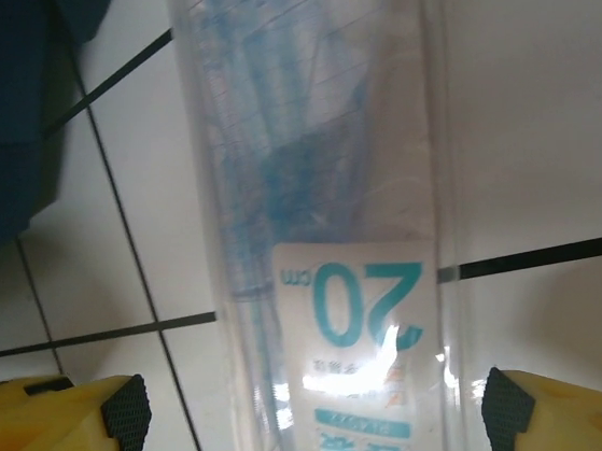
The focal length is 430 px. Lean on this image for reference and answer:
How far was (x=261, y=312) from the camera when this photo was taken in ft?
0.485

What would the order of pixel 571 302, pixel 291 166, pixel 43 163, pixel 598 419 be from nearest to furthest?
pixel 598 419, pixel 571 302, pixel 291 166, pixel 43 163

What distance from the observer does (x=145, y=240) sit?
6.92 inches

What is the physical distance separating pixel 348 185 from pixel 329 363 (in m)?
0.055

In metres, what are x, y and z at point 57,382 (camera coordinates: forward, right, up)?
(0.171, -0.099, -0.064)

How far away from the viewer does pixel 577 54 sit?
0.088 metres

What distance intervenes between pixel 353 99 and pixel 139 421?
0.095 m

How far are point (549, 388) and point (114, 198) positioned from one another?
169 millimetres

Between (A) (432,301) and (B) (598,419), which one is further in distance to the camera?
(A) (432,301)

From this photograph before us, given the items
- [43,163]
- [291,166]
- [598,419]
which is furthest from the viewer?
[43,163]

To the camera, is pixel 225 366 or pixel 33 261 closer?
pixel 225 366

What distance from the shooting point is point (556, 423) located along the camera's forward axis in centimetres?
6.5

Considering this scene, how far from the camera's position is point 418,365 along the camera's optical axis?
11.8 cm

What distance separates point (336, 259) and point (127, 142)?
0.332ft

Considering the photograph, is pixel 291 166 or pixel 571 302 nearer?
pixel 571 302

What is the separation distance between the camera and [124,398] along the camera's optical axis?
0.083 metres

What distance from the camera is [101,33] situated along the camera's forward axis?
168 mm

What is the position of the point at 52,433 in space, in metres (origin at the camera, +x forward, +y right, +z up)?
(0.065, -0.039, -0.033)

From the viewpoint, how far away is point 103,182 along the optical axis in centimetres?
18.4

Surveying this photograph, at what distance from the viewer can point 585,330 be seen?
0.312 feet

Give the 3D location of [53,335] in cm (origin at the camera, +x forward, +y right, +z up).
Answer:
(23.4, -13.8, -6.1)

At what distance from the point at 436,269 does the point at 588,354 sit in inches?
1.53

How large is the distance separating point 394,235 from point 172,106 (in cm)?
9.3
